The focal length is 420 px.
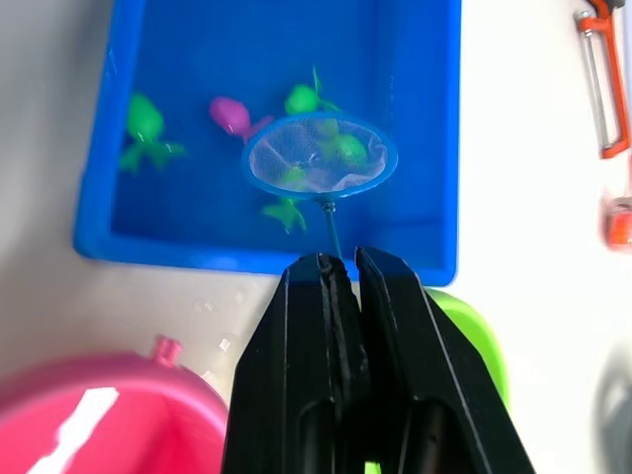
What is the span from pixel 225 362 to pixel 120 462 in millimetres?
68

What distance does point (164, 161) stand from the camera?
0.208 m

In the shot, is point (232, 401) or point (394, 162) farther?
point (394, 162)

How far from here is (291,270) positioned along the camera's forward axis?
0.080m

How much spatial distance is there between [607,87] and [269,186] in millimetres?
572

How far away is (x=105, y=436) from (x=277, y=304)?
0.161 meters

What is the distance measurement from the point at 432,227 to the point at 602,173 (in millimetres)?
451

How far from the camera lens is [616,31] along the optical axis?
1.928 feet

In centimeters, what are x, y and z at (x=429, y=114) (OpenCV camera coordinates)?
(6.6, -7.2, 24.2)

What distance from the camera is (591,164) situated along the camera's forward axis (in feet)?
1.744

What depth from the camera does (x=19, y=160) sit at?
19.2 cm

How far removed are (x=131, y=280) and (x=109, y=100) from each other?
0.097 m

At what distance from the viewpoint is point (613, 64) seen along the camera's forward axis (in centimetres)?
54.1

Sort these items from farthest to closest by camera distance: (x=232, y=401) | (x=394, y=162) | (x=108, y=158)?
(x=394, y=162)
(x=108, y=158)
(x=232, y=401)

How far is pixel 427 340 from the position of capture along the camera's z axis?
0.208 ft

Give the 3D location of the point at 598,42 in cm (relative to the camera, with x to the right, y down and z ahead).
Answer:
(37.7, -26.0, 54.4)

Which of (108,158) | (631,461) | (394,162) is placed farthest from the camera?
(631,461)

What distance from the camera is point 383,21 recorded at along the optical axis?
0.284 metres

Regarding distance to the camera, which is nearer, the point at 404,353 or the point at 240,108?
the point at 404,353

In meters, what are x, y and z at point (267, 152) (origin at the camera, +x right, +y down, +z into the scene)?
(-0.023, -0.041, 0.199)

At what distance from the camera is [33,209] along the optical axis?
0.637 ft

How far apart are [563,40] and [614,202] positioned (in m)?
0.225

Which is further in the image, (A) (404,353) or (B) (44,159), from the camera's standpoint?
(B) (44,159)
